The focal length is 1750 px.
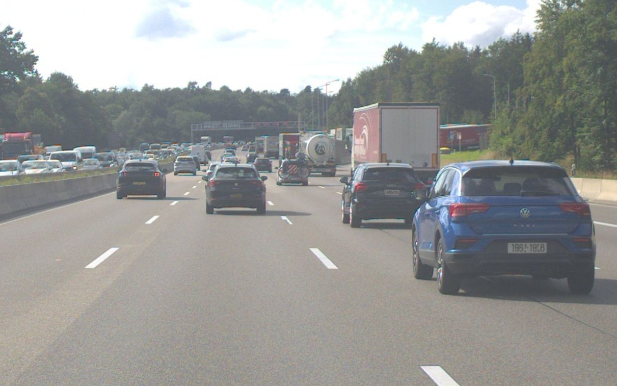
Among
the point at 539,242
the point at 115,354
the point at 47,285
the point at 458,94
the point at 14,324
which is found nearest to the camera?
the point at 115,354

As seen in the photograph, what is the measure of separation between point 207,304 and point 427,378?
6.51m

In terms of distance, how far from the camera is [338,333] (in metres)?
15.7

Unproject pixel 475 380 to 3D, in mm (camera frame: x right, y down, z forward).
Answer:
(1174, 1315, 12366)

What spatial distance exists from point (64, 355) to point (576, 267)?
21.7 ft

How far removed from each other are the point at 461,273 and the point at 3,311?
527cm

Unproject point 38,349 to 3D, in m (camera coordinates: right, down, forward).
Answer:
(-2.21, 1.27, 14.24)

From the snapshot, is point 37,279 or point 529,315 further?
point 37,279

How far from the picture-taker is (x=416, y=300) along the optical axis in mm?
19197

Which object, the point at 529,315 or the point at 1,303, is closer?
the point at 529,315

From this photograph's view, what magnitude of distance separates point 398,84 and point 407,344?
187 feet

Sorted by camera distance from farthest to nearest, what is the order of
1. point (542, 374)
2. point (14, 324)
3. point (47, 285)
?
point (47, 285), point (14, 324), point (542, 374)

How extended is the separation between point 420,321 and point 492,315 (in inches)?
40.4

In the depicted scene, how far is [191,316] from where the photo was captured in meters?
17.2

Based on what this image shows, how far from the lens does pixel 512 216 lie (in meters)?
18.4

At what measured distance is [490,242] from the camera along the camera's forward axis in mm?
18350

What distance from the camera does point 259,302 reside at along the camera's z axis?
62.4ft

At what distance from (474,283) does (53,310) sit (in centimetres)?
447

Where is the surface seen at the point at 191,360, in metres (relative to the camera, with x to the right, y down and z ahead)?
(-0.90, 1.29, 13.47)

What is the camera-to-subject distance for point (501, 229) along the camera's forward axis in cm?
1846

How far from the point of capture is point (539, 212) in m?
18.4

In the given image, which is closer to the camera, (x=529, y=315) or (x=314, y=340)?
(x=314, y=340)

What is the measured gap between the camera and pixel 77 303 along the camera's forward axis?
18668 millimetres
